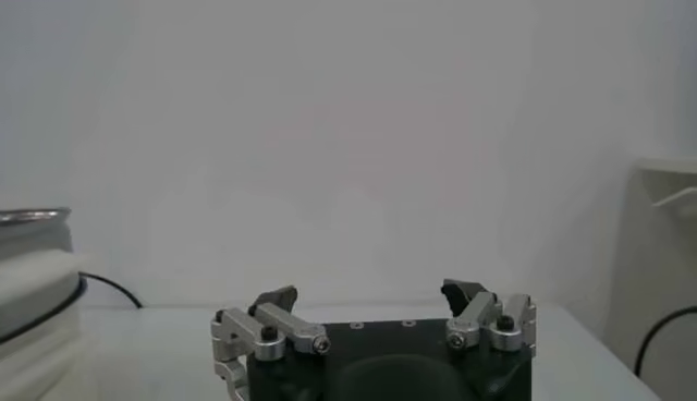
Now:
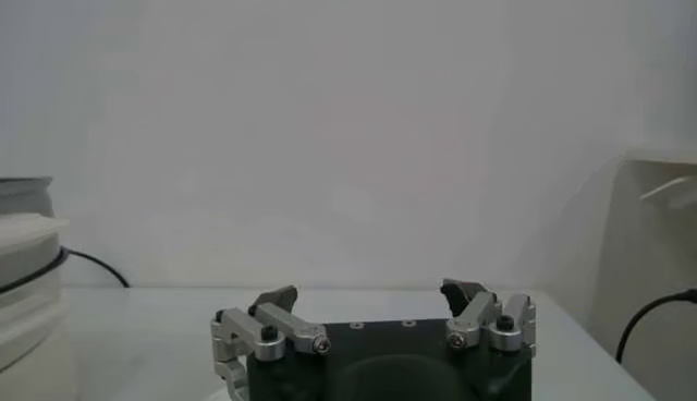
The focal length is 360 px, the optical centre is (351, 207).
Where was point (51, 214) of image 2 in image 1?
[71, 247]
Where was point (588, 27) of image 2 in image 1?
[592, 40]
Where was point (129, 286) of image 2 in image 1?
[141, 306]
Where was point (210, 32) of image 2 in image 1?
[218, 56]
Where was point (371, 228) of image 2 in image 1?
[382, 244]
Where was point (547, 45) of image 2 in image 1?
[552, 59]
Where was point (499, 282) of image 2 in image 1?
[511, 295]
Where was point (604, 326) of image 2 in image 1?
[621, 338]
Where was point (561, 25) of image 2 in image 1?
[565, 39]
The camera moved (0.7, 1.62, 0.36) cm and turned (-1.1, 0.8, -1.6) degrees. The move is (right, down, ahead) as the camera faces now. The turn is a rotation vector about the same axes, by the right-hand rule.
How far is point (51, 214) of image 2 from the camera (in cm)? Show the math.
Match in image 1: (71, 247)
Lens distortion: small
Without the rotation = (71, 247) rotated by (1.1, -0.8, 1.6) degrees = (62, 232)
Parallax in y = 232 − 214 = 18 px
Pixels from centre = 232 − 207 = 25 px
Depth = (focal length × move down − pixels from centre × move ahead) ÷ parallax = (360 × 1.62 − 25 × 0.36) ÷ 18 = (583.2 − 9) ÷ 18 = 574.2 ÷ 18 = 31.9 cm
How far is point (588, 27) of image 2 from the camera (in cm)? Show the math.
Match in image 1: (592, 40)
Lens distortion: small
Without the rotation = (592, 40) rotated by (1.1, -0.8, 1.6) degrees = (592, 40)
Parallax in y = 40 − 27 = 13 px
Pixels from centre = 40 − 207 = -167 px
Depth = (focal length × move down − pixels from centre × move ahead) ÷ parallax = (360 × 1.62 − (-167) × 0.36) ÷ 13 = (583.2 − (-60.12)) ÷ 13 = 643.32 ÷ 13 = 49.5 cm
